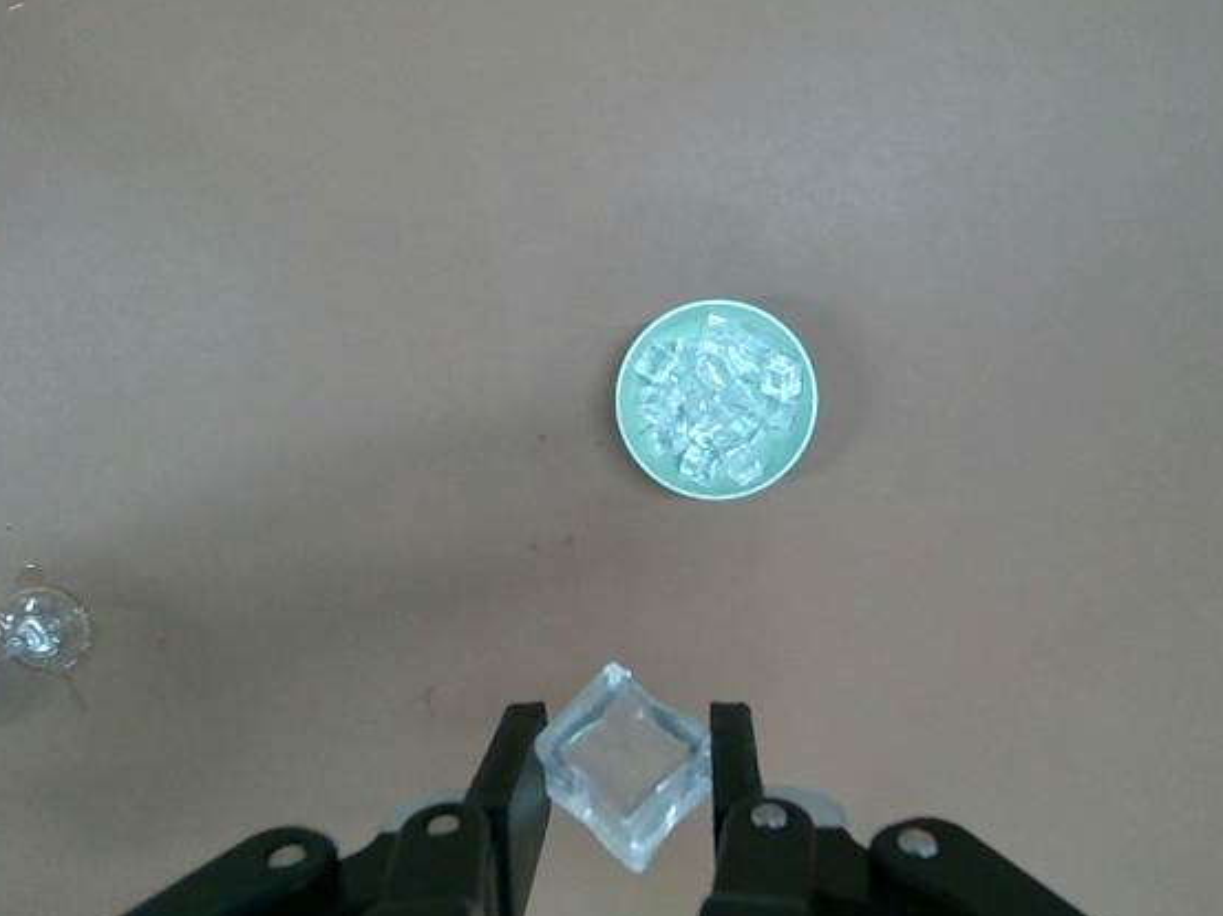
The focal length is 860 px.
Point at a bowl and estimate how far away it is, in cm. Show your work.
Position in the image: (718, 400)
Opposite edges: (614, 400), (817, 400)
Size in pixels = 817 - 614 = 203 px
Actual size ≈ 13.5 cm
Depth = focal length · actual size / size in pixels = 860 · 13.5 / 203 = 57.2 cm
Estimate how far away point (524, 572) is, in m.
0.645
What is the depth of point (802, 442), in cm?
56.7
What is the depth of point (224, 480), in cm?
63.6
